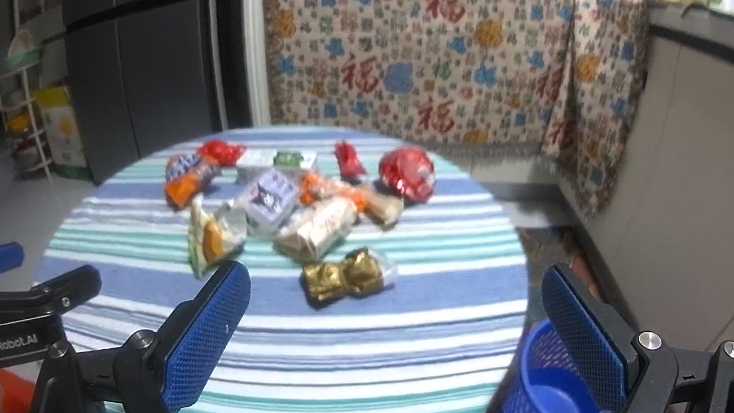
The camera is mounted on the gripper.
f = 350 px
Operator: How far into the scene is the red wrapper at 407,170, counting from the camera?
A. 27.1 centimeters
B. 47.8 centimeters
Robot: B
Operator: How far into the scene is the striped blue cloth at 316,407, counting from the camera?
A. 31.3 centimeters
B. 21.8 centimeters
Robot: B
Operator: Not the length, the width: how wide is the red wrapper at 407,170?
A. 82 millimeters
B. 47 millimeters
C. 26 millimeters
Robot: A
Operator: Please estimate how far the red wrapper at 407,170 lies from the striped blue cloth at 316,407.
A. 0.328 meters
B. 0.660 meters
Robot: A
